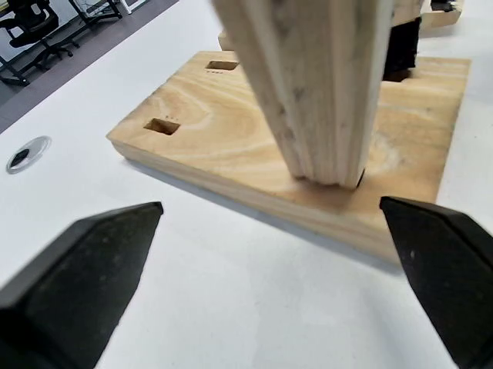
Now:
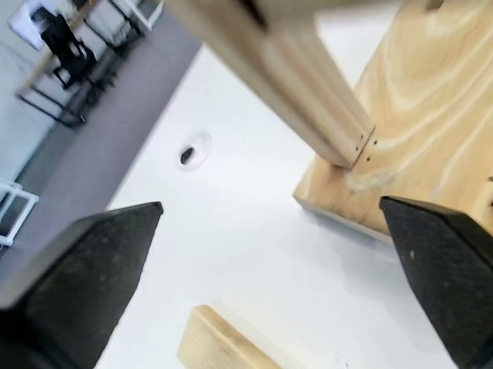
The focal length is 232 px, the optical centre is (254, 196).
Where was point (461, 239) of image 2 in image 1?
on the gripper
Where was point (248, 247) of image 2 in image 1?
hidden
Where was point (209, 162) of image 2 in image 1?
[41, 171]
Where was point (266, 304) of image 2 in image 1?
out of view
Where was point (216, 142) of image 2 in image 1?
[60, 151]
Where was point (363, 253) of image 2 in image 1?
hidden
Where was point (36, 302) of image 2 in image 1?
on the gripper
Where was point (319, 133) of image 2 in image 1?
moved
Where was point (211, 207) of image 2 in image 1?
[9, 225]
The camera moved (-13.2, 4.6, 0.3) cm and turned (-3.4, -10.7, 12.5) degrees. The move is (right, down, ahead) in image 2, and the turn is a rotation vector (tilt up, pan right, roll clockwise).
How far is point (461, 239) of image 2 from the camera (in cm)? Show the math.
In image 1: it moves with the camera, so can't triangulate
Estimated depth ≈ 5.8 cm
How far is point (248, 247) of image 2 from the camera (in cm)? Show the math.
In image 1: hidden, so can't triangulate
Estimated depth ≈ 21.4 cm
